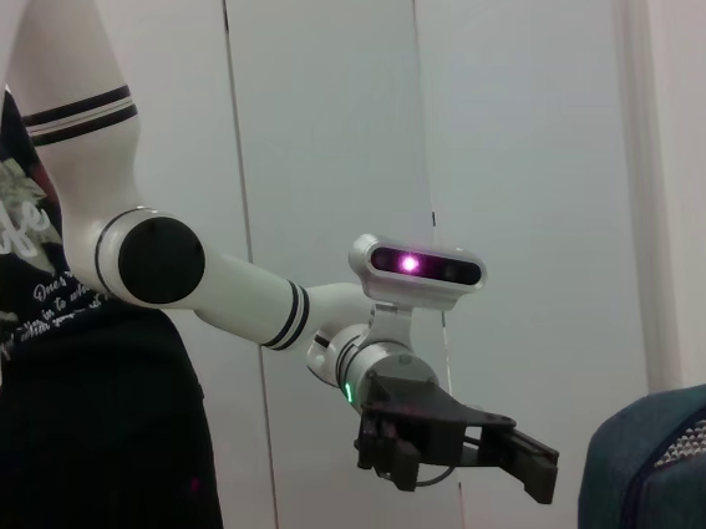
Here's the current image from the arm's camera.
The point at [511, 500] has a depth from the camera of 1.54 metres.
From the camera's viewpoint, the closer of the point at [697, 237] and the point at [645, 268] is the point at [697, 237].
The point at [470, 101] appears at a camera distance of 1.48 metres.
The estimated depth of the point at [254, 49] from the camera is 1.58 metres.
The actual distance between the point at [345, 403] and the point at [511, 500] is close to 0.39 metres.
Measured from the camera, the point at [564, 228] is 1.45 metres away.
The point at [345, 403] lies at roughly 1.57 metres from the camera.
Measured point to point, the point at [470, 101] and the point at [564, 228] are 0.31 metres apart.
